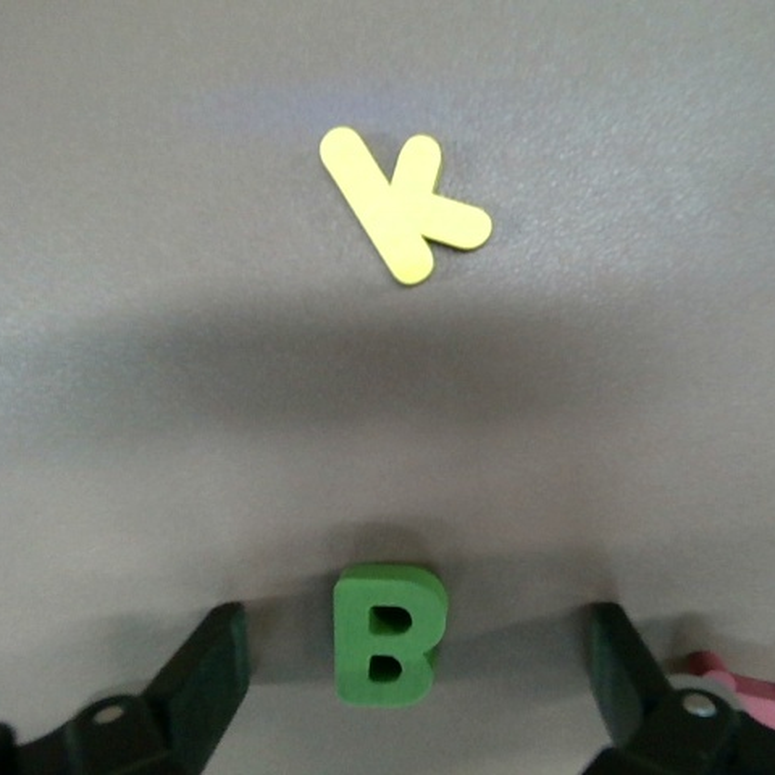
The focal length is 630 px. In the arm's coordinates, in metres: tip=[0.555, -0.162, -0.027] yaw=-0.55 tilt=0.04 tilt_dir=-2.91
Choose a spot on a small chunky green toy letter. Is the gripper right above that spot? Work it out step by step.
Small chunky green toy letter: at (389, 606)
Going straight down, the gripper lands at: (419, 617)
Error right in the image ≈ -0.004 m
Error up in the image ≈ 0.015 m
Image right, in the arm's axes = (cos(yaw), sin(yaw)) = (cos(-0.55), sin(-0.55)) = (0.853, -0.523)
Image up, in the arm's axes = (-sin(yaw), cos(yaw)) = (0.523, 0.853)
Move = error right * image right + error up * image up = -0.004 * (0.853, -0.523) + 0.015 * (0.523, 0.853) = (0.004, 0.015) m
Target = tip + move = (0.555, -0.162) + (0.004, 0.015) = (0.559, -0.147) m
Distance to move = sqrt(0.004^2 + 0.015^2) = 0.016 m
Lined up (within 0.02 m)? 0.016 < 0.02, so yes
